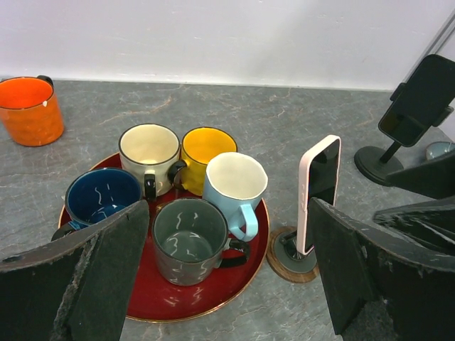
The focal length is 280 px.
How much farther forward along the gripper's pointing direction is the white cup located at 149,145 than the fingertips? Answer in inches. ~10 in
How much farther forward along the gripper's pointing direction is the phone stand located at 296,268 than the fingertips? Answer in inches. ~3 in
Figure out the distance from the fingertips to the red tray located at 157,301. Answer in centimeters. ~26 cm
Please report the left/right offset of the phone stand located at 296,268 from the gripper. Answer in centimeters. Right: 10 cm
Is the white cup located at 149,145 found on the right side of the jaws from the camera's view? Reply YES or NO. NO
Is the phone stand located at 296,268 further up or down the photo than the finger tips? Down
